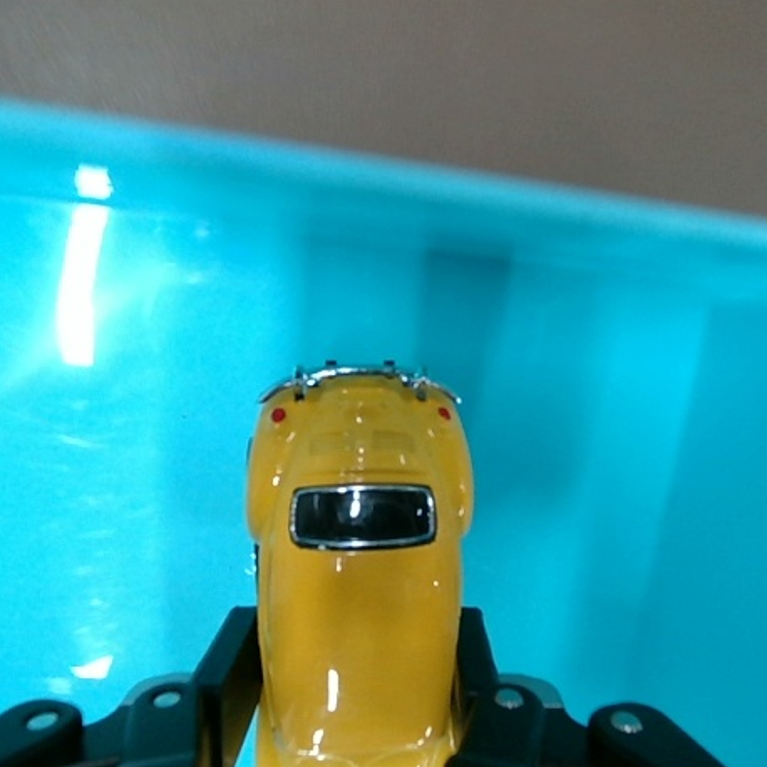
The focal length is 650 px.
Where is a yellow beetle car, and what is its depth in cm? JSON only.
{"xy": [359, 458], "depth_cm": 12.4}
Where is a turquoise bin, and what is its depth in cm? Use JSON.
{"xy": [689, 382], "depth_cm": 23.5}
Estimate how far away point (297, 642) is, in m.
0.121
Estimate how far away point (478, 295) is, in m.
0.208
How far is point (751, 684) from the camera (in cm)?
20.5
